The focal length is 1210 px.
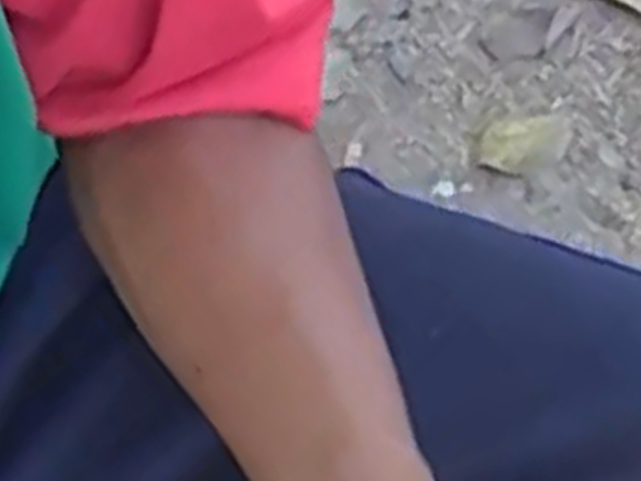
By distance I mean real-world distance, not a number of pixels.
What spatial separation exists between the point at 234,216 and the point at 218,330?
0.121 ft

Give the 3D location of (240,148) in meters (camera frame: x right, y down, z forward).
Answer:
(-0.026, -0.030, 0.393)

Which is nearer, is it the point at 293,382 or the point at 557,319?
the point at 293,382

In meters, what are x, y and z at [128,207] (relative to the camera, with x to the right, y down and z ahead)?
(-0.061, -0.011, 0.393)

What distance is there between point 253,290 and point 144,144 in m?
0.07

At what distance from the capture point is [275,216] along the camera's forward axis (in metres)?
0.38

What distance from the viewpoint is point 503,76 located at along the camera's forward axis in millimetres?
1165

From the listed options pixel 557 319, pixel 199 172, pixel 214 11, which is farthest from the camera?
pixel 557 319

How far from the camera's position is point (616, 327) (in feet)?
1.58

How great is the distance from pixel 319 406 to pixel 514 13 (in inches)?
36.37

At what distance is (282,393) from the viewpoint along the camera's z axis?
0.35 meters

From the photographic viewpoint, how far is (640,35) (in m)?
1.18

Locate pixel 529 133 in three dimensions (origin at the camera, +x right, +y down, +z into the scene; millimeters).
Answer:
(197, -101, 1135)

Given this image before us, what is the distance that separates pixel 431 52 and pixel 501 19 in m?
0.08

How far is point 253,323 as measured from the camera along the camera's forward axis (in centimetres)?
36.3

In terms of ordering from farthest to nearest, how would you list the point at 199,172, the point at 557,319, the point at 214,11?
1. the point at 557,319
2. the point at 199,172
3. the point at 214,11

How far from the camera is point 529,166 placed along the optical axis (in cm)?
111.4

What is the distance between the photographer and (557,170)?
3.652 ft

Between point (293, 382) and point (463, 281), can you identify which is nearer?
point (293, 382)

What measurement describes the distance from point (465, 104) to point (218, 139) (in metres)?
0.79

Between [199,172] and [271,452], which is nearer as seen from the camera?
[271,452]

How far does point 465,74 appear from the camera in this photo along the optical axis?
117.0cm

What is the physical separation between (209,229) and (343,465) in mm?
91
